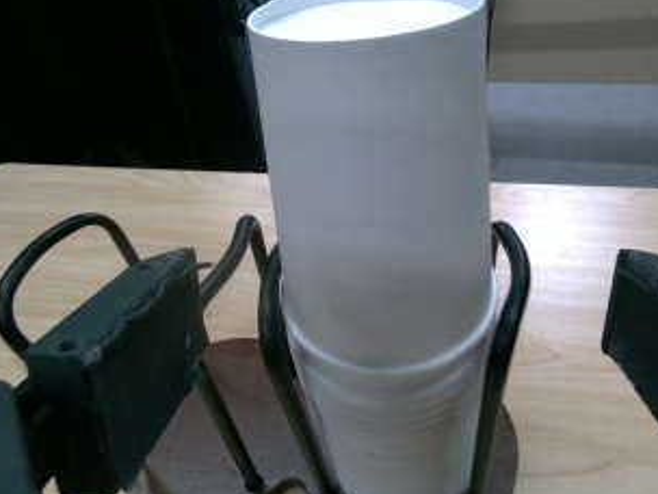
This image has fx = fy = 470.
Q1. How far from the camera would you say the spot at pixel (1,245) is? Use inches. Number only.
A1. 17.9

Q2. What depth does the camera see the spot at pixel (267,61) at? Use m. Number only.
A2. 0.107

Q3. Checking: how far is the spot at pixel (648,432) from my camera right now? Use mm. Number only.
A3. 225

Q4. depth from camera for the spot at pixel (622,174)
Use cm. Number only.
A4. 148.5

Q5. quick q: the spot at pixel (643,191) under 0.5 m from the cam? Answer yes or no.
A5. yes

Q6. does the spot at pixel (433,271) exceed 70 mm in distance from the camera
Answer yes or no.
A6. yes

